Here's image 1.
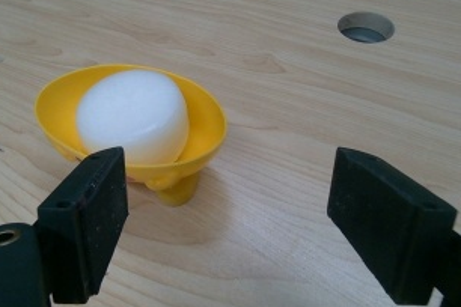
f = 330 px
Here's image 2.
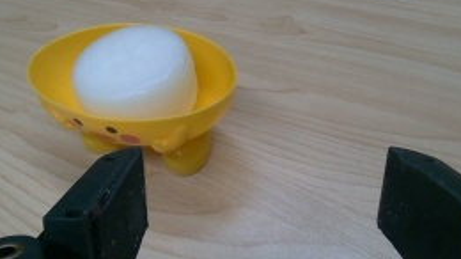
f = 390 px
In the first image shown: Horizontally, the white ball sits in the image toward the left.
